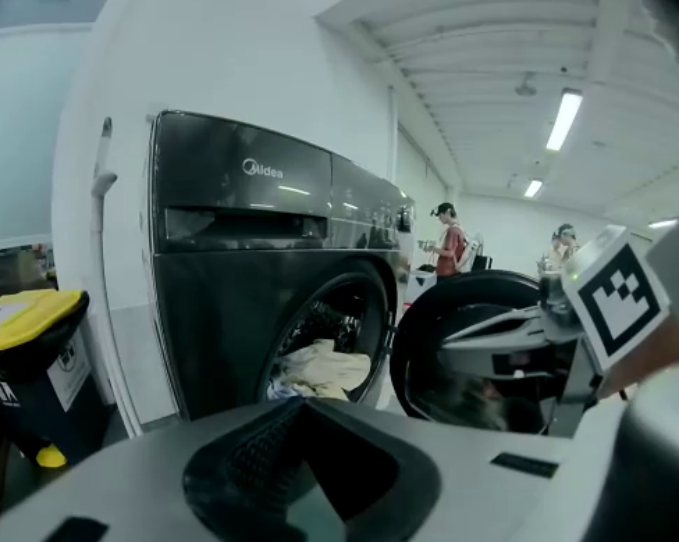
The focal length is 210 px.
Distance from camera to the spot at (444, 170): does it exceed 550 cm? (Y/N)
N
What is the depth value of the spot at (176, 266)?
about 14.8 cm
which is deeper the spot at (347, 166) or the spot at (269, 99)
the spot at (269, 99)
